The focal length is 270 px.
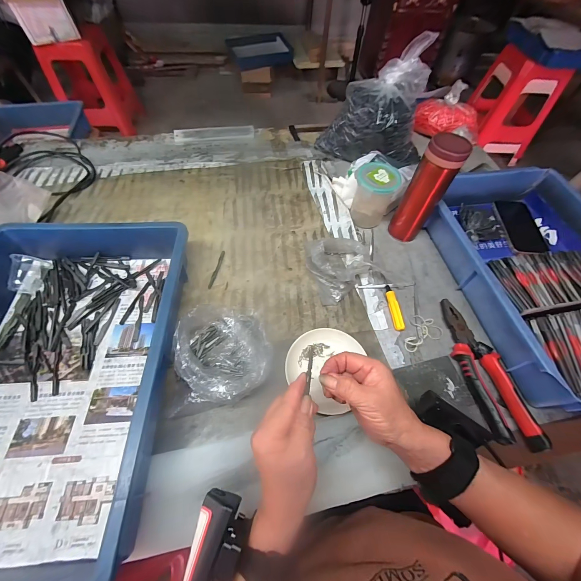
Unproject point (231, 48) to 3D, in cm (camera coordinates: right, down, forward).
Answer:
(-41.7, -171.0, 192.4)

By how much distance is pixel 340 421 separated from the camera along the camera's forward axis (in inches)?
14.11

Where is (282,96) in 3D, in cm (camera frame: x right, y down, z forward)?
(-6.6, -157.0, 220.4)

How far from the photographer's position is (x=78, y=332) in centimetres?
40.7

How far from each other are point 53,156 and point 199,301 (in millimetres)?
511

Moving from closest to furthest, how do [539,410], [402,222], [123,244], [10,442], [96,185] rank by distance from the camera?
1. [10,442]
2. [539,410]
3. [123,244]
4. [402,222]
5. [96,185]

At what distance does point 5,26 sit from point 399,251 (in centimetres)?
227.8

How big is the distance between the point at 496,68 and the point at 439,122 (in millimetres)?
1559

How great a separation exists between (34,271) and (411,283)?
646 millimetres

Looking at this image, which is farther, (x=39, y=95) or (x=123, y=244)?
(x=39, y=95)

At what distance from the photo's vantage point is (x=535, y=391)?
375 millimetres

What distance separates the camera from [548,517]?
238 millimetres

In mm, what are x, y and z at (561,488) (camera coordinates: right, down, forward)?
(877, 640, 882)

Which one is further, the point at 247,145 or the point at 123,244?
the point at 247,145

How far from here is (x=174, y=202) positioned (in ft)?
1.869

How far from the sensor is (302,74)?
2192 millimetres

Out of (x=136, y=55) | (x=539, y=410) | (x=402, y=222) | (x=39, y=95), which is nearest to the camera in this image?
(x=539, y=410)

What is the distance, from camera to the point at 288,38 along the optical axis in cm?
208.9

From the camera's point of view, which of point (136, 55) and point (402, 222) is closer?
point (402, 222)

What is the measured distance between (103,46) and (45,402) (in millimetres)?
2093

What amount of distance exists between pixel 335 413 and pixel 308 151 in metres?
0.609

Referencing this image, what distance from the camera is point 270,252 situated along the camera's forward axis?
51.3 centimetres

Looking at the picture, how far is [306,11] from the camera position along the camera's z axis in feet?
6.699
